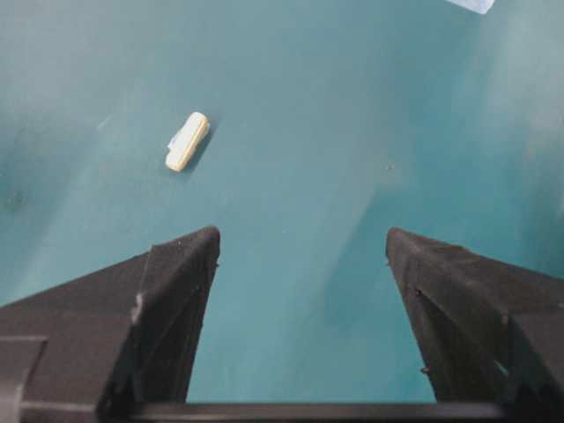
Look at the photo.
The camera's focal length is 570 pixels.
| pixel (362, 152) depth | 23.9 cm |
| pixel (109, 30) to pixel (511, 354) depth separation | 14.3 cm |
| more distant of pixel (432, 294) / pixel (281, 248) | Pixel (281, 248) |
